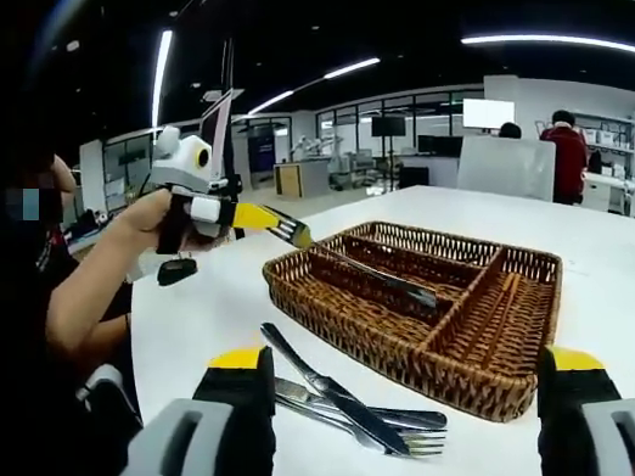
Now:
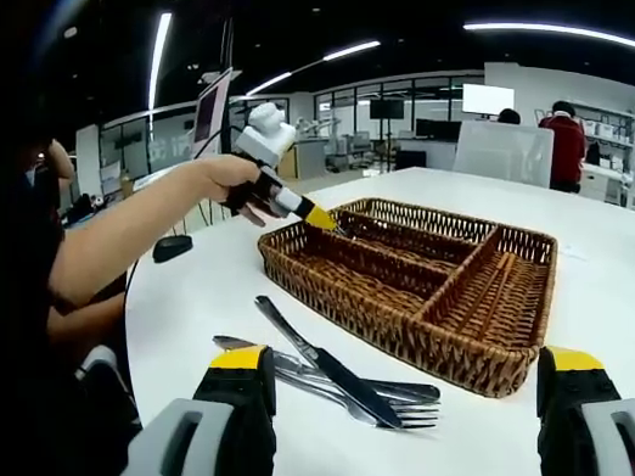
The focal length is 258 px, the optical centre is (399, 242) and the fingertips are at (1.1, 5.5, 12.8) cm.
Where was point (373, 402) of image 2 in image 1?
[380, 429]
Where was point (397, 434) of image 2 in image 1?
[404, 460]
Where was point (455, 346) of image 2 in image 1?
[461, 375]
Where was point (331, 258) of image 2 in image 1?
[336, 284]
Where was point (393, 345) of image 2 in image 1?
[399, 372]
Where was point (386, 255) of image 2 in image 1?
[390, 281]
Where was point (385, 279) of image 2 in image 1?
[390, 305]
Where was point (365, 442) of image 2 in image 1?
[373, 468]
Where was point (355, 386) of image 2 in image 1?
[362, 414]
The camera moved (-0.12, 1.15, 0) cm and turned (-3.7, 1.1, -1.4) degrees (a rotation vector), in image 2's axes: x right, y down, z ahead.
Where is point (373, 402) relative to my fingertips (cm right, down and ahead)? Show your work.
In image 1: (380, 429)
Lens distortion: too large to triangulate
Estimated depth: about 16.2 cm
Right of the camera: about -1.9 cm
Down from the camera: about 11.8 cm
From the fingertips = (right, down, depth) - fingertips = (-1.9, 11.8, 16.2) - (1.1, 5.5, 12.8) = (-3.0, 6.3, 3.4) cm
Between the fingers? no
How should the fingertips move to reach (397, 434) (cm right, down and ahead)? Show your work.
In image 1: (404, 460)
Lens distortion: too large to triangulate
Estimated depth: about 14.3 cm
Right of the camera: about -0.2 cm
Down from the camera: about 13.4 cm
From the fingertips = (right, down, depth) - fingertips = (-0.2, 13.4, 14.3) - (1.1, 5.5, 12.8) = (-1.3, 7.9, 1.5) cm
Between the fingers? no
